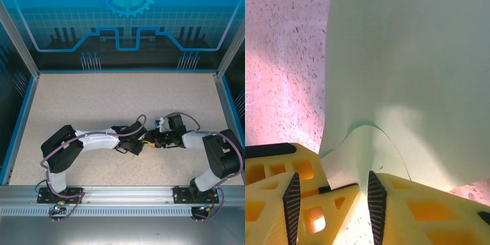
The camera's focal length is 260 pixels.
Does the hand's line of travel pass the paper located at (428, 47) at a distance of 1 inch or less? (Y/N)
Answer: N
